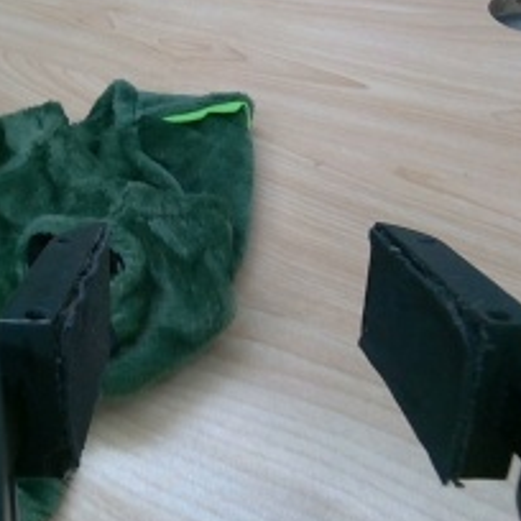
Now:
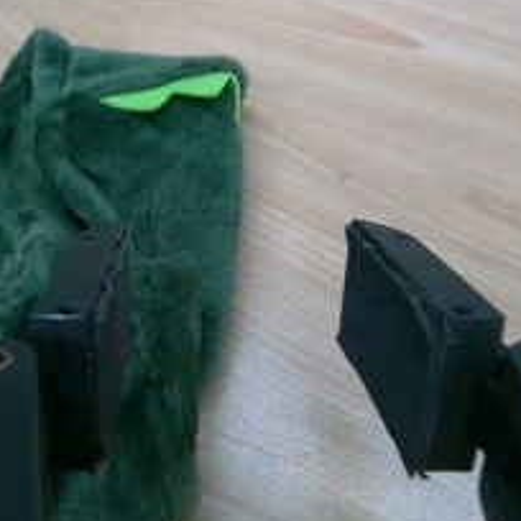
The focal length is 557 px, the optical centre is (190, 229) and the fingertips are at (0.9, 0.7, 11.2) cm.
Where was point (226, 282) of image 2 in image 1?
[244, 214]
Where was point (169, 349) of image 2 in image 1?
[216, 232]
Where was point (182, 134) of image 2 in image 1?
[215, 134]
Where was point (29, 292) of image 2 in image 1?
[130, 215]
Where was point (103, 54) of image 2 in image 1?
[158, 95]
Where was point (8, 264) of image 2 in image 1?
[113, 207]
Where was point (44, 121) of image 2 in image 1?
[125, 133]
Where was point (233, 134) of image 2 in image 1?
[246, 135]
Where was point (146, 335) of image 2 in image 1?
[202, 227]
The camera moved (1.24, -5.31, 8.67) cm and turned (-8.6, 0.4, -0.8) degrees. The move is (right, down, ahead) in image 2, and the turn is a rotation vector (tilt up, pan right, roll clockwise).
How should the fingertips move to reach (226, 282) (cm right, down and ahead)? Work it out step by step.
In image 1: (244, 214)
Lens distortion: small
With the camera's turn undone = (244, 214) rotated by (8.6, -0.4, 0.8) degrees = (242, 130)
Shift in y = 130 - 282 = -152 px
Pixels from centre = 130 - 229 = -99 px
Depth = (focal length * move down - pixels from centre * move ahead) / shift = (557 * (-5.31) - (-99) * 8.67) / (-152) = (-2957.67 - (-858.33)) / (-152) = -2099.34 / (-152) = 13.8 cm
Right of the camera = (x - centre x) * depth / focal length = (226 - 190) * 13.8 / 557 = 0.9 cm
Down from the camera = (y - centre y) * depth / focal length = (282 - 229) * 13.8 / 557 = 1.3 cm
From the fingertips = (right, down, depth) - fingertips = (0.9, 1.3, 13.8) - (0.9, 0.7, 11.2) = (0.0, 0.6, 2.6) cm
Between the fingers? no
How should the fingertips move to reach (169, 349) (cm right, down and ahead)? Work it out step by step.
In image 1: (216, 232)
Lens distortion: small
With the camera's turn undone = (216, 232) rotated by (8.6, -0.4, 0.8) degrees = (213, 148)
Shift in y = 148 - 349 = -201 px
Pixels from centre = 148 - 229 = -81 px
Depth = (focal length * move down - pixels from centre * move ahead) / shift = (557 * (-5.31) - (-81) * 8.67) / (-201) = (-2957.67 - (-702.27)) / (-201) = -2255.4 / (-201) = 11.2 cm
Right of the camera = (x - centre x) * depth / focal length = (169 - 190) * 11.2 / 557 = -0.4 cm
Down from the camera = (y - centre y) * depth / focal length = (349 - 229) * 11.2 / 557 = 2.4 cm
From the fingertips = (right, down, depth) - fingertips = (-0.4, 2.4, 11.2) - (0.9, 0.7, 11.2) = (-1.3, 1.7, 0.0) cm
Between the fingers? maybe
